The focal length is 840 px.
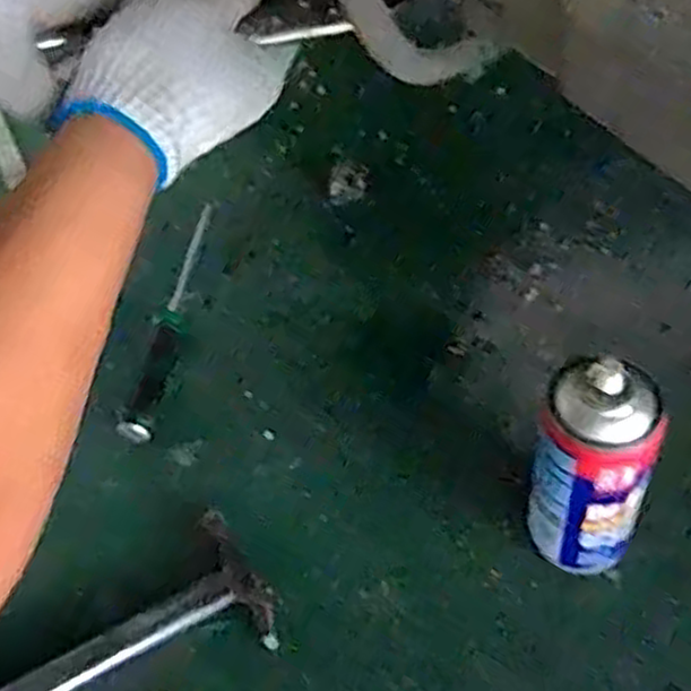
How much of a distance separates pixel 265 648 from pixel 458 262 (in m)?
0.36

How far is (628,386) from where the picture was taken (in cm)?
43.5

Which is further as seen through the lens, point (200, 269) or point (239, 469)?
point (200, 269)

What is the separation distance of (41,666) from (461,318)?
1.306ft

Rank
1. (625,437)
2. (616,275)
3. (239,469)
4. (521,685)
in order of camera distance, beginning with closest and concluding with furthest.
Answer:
(625,437), (521,685), (239,469), (616,275)

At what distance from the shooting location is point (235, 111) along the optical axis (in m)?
0.40

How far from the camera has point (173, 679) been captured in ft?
1.73

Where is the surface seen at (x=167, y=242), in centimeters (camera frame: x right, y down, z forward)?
(-15.7, -9.1, 74.0)

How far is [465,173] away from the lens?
777mm

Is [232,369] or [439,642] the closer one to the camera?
[439,642]

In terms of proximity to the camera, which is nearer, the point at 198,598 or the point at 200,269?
the point at 198,598

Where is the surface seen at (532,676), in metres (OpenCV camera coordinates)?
(0.114, 0.203, 0.515)

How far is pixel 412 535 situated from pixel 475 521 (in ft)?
0.15

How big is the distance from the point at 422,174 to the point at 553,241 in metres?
0.14

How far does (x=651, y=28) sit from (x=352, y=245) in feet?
1.72

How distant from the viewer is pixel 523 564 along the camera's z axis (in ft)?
1.85

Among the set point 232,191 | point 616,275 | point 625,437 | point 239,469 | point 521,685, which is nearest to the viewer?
point 625,437

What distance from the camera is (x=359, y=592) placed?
1.830 ft

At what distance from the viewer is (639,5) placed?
222 millimetres

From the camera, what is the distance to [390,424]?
639mm

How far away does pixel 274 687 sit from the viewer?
1.716 ft

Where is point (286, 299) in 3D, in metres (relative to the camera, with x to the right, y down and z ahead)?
(-0.050, -0.040, 0.713)

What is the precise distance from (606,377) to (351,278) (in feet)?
1.09
